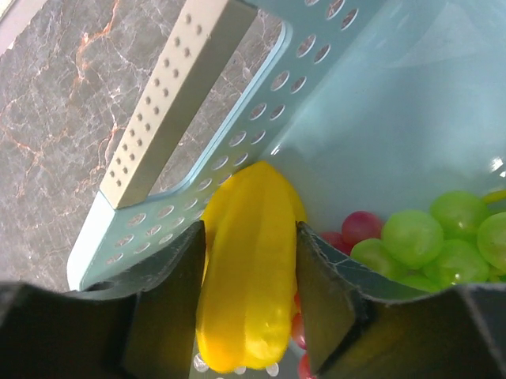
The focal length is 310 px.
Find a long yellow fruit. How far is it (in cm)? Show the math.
Position in the image: (245, 312)
Opposite edges: (208, 265), (294, 270)
Apparent span = √((294 - 208)² + (270 - 265)²) = 86 px
Real span ≈ 3.4 cm
Distance from the camera = focal length · real span / apparent span = 310 · 3.4 / 86 = 12.3 cm
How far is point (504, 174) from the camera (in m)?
0.11
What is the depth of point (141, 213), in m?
0.12
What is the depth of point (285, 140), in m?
0.15
